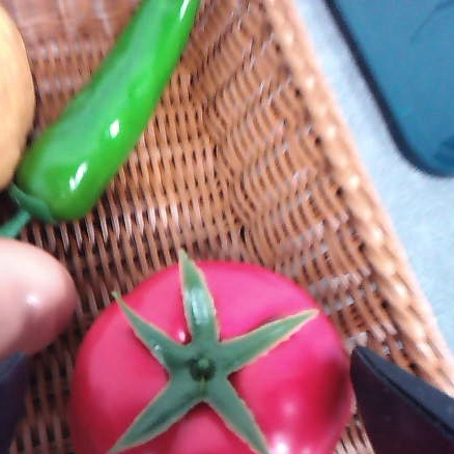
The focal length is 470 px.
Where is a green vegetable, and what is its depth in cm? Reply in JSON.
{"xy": [69, 165], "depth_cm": 17.8}
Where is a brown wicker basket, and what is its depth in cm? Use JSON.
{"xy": [244, 171], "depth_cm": 20.7}
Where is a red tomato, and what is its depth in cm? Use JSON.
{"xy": [294, 389], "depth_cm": 12.1}
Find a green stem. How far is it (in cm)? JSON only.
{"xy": [11, 228], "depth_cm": 17.9}
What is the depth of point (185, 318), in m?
0.13
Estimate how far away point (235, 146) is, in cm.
21.1
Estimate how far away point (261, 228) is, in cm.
20.0
